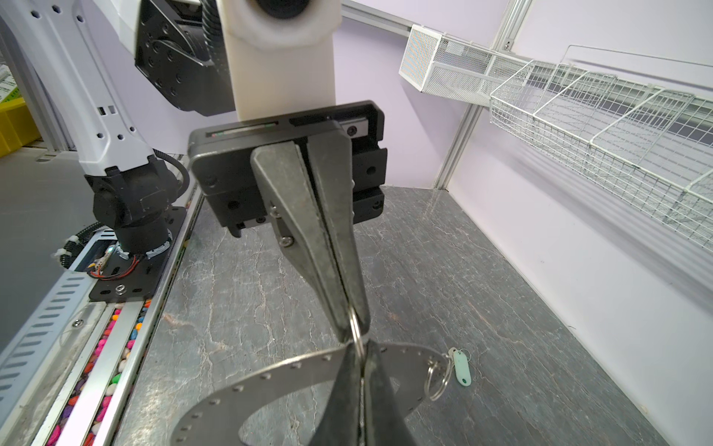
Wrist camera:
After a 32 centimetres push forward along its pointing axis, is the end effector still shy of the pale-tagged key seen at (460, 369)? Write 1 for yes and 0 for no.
0
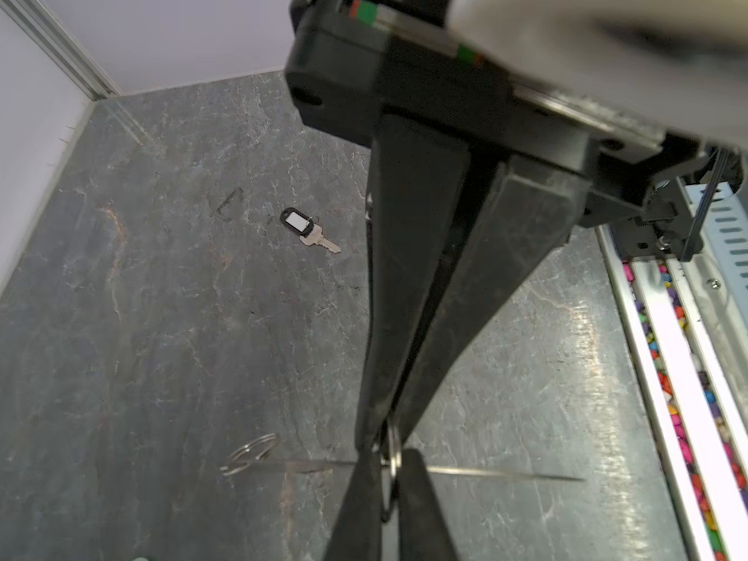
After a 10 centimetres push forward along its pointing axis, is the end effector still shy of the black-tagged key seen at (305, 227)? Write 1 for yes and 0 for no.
1
